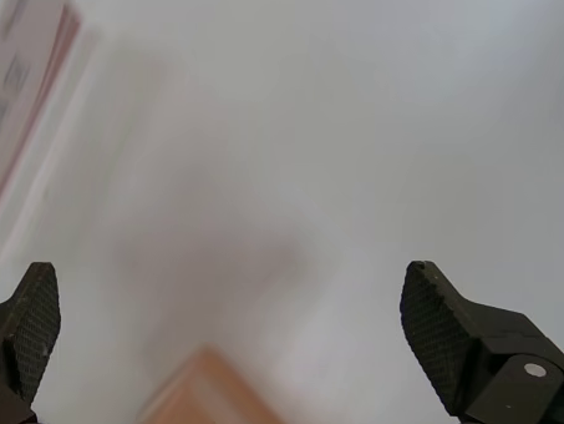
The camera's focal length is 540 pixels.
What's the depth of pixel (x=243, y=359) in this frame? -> 364 millimetres
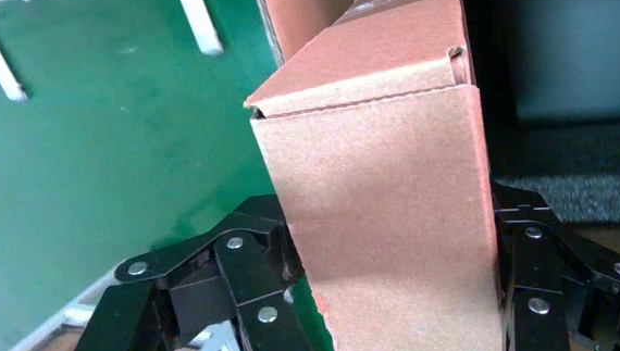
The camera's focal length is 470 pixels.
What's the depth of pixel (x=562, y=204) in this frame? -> 324 millimetres
